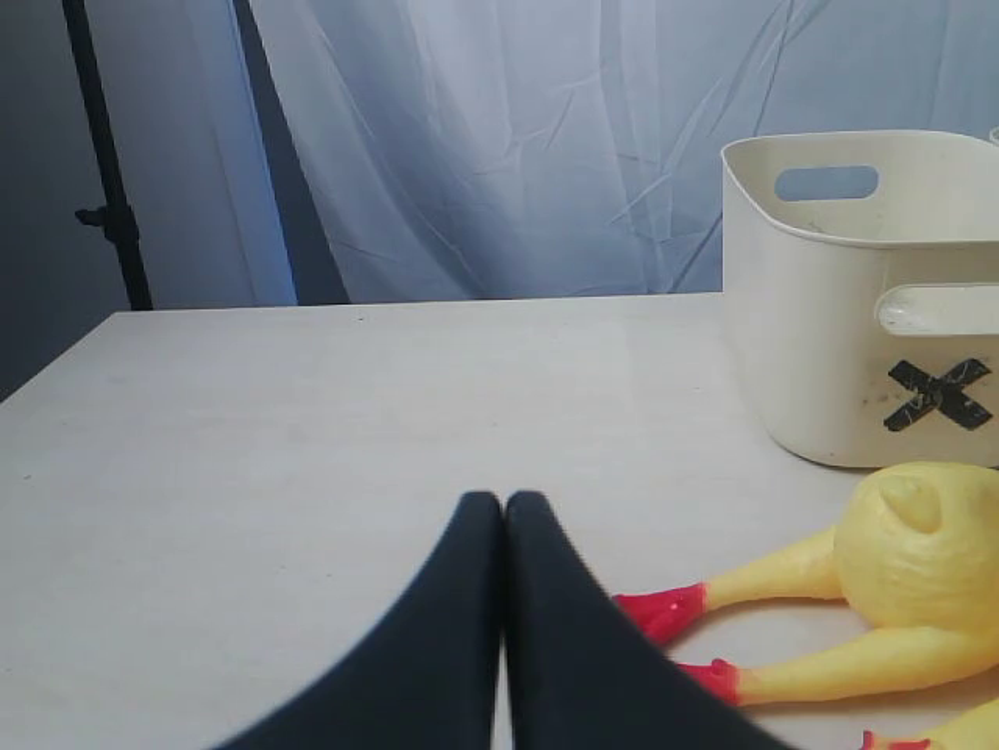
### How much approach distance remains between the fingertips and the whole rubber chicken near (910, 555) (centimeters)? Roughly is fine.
16cm ahead.

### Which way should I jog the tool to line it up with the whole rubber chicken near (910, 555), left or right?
It's right for the whole rubber chicken near (910, 555).

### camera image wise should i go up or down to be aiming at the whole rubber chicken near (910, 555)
Move the hand down.

